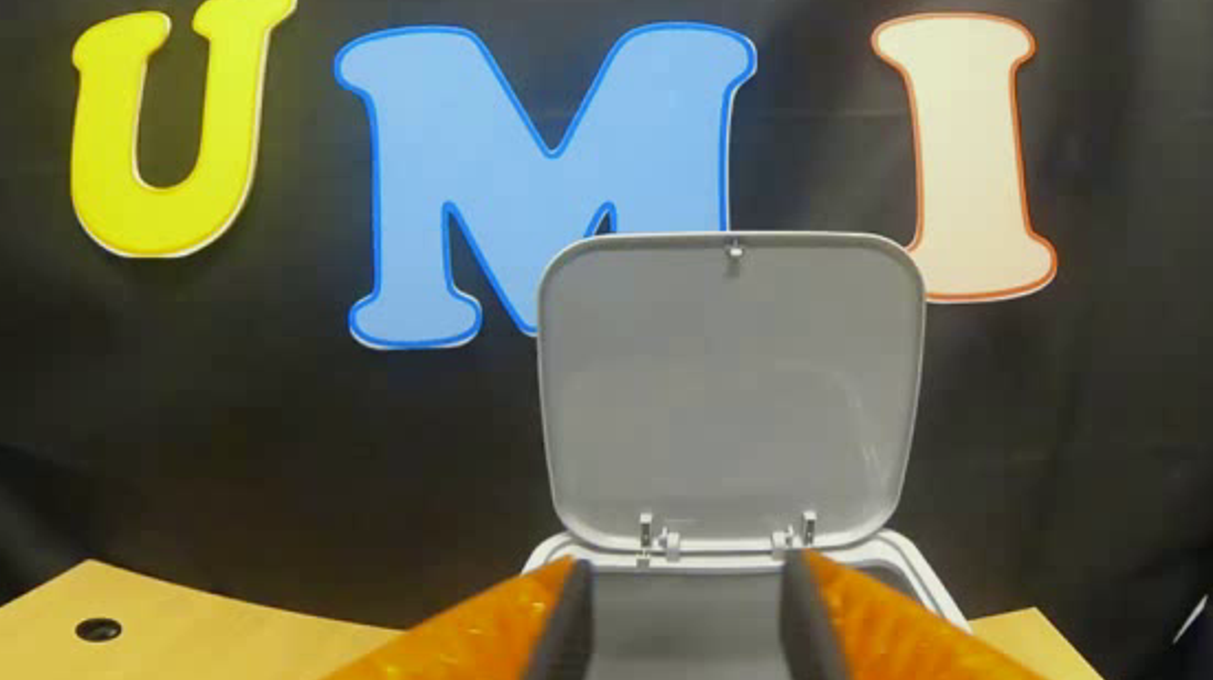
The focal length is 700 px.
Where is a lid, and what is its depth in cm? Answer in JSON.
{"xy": [729, 340], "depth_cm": 34.5}
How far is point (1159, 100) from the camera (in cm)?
59.0
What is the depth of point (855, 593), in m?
0.120
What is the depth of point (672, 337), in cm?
34.4
